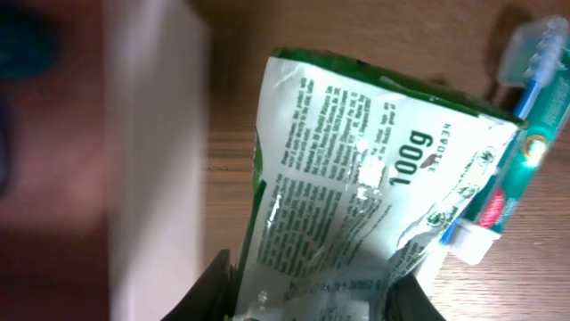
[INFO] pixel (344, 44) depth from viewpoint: 19 centimeters
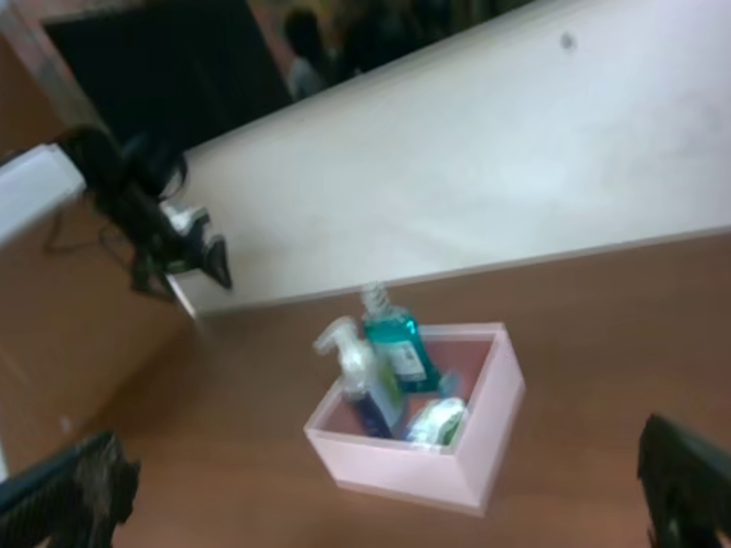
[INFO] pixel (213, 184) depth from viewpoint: 109 centimeters
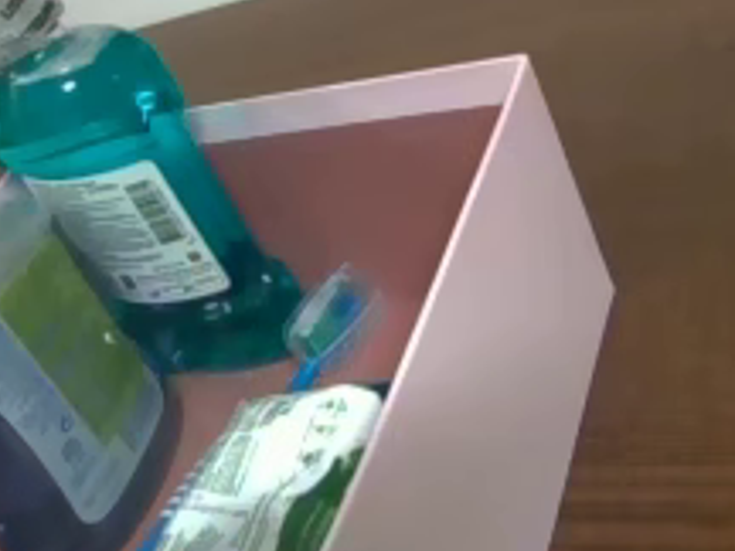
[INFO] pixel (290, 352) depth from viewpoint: 39 centimeters
